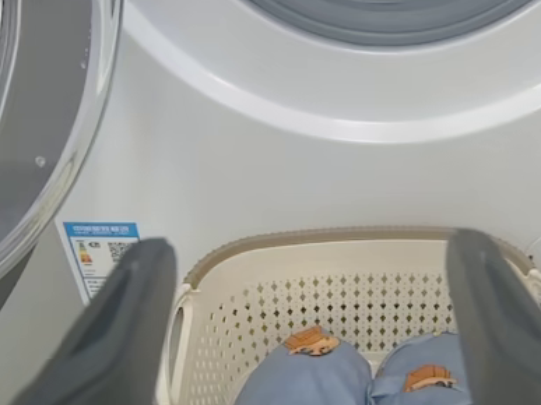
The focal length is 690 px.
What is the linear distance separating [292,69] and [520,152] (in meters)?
0.196

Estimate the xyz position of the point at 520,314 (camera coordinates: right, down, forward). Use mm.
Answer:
(32, 14, 89)

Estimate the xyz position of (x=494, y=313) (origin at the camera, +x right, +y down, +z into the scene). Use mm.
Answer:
(29, 14, 90)

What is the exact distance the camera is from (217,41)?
0.517 metres

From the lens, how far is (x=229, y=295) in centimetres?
60.7

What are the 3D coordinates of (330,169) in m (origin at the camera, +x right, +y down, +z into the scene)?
(0.049, -0.026, 0.573)

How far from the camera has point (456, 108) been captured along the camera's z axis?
544 millimetres

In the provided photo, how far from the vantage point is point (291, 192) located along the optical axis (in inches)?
23.34

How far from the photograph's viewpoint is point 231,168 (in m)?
0.580

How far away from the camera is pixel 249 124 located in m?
0.547

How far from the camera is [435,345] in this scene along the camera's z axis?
583 mm

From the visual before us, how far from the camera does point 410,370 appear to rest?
1.846 feet

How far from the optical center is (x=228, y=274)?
59.8 centimetres
